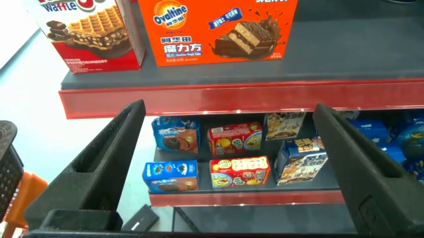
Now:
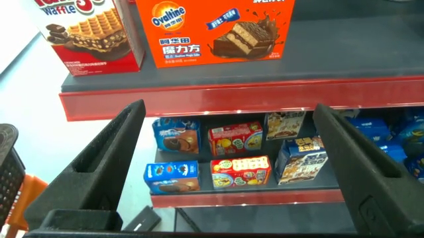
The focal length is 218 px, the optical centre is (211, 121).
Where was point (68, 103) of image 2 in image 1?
[68, 101]
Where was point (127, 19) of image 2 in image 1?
[128, 17]
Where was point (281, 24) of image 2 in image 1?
[283, 24]
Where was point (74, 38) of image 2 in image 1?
[75, 35]
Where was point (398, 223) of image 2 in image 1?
on the gripper
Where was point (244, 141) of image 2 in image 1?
[244, 141]
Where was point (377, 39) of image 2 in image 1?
[378, 41]
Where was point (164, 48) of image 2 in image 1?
[165, 47]
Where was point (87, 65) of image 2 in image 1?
[88, 62]
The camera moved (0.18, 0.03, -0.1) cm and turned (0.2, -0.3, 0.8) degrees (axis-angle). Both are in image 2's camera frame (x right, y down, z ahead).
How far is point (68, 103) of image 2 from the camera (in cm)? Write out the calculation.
Match in image 1: (68, 101)
Lens distortion: small
Without the rotation = (68, 101) rotated by (-0.2, 0.3, -0.8) degrees = (69, 104)
Parallax in x = 69 − 68 = 1 px, too small to triangulate
Depth by eye ≈ 27.1 cm
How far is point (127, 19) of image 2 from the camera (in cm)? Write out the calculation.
Match in image 1: (128, 17)
Lens distortion: small
Without the rotation = (128, 17) rotated by (-0.2, 0.3, -0.8) degrees = (128, 19)
Parallax in x = 128 − 127 = 1 px, too small to triangulate
Depth by eye ≈ 24.1 cm
